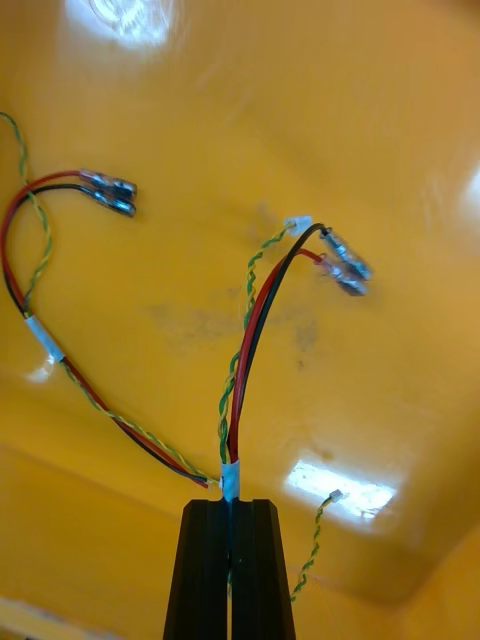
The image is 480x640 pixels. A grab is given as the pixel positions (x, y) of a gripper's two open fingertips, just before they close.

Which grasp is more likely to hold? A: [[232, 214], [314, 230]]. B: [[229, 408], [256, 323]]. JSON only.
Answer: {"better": "B", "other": "misses"}

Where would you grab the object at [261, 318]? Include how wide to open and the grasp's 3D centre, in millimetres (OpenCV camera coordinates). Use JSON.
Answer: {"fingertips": [[222, 345], [271, 378]], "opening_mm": 26, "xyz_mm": [7, 18, 171]}

